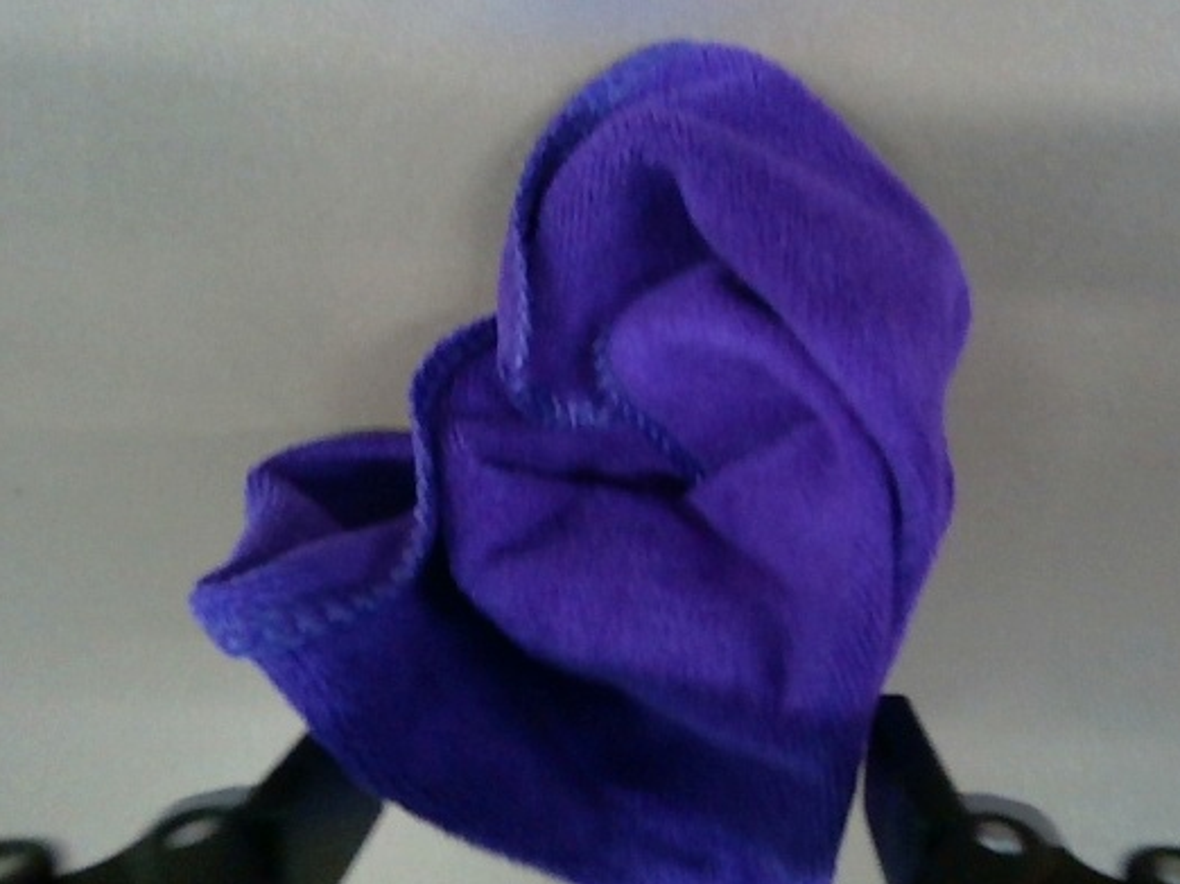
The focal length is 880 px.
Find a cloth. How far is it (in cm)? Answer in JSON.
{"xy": [643, 557], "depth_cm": 13.0}
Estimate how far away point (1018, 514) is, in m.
0.180
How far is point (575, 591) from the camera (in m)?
0.129
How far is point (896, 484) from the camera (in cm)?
12.9
